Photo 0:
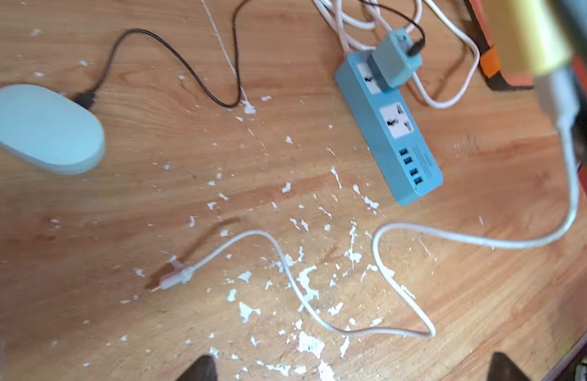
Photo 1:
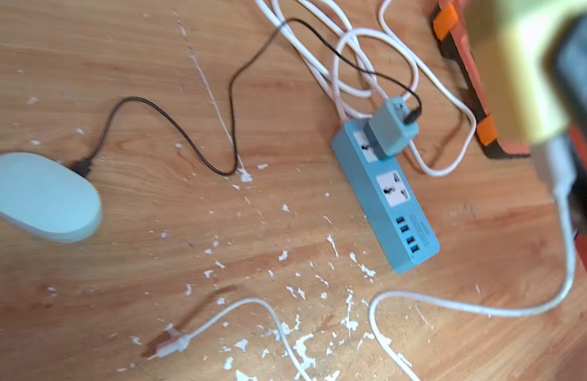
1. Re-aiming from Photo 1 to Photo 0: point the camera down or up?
Down
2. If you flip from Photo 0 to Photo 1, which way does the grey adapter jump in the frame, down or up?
Down
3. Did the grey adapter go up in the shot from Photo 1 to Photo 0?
Yes
